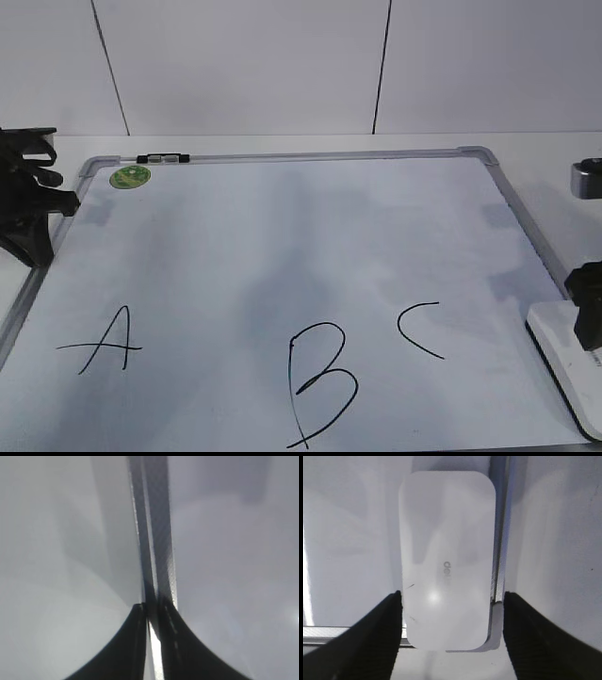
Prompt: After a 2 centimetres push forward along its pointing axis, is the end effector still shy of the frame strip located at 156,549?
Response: Nope.

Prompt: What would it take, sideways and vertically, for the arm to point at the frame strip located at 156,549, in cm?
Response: Right: 0.1 centimetres; up: 4.0 centimetres.

